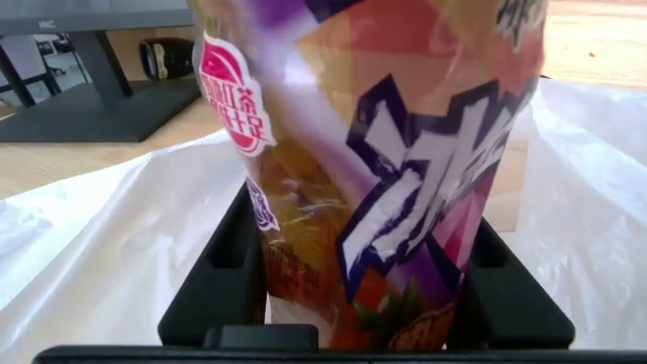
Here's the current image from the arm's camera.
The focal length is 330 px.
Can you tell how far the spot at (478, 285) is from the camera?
3 in.
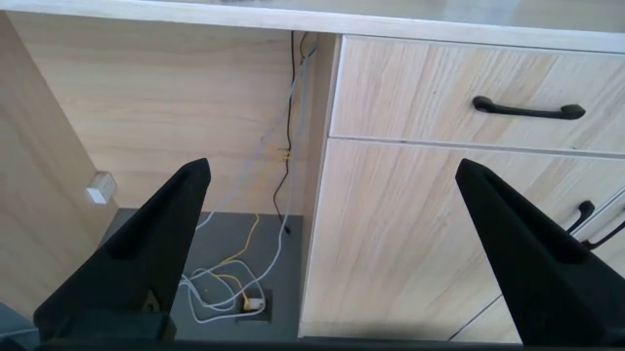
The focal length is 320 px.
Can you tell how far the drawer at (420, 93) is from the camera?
14 in.
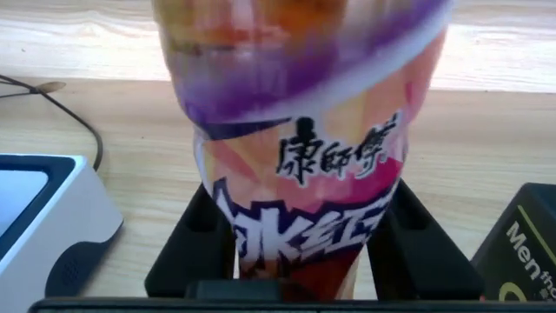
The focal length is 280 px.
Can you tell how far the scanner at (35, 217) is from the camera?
6 in.
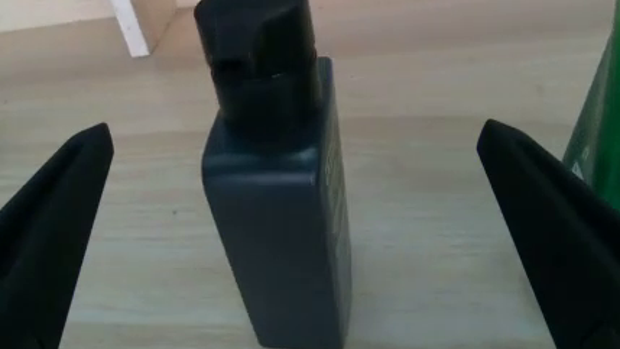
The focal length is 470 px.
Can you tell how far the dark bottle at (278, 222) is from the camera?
5 in.
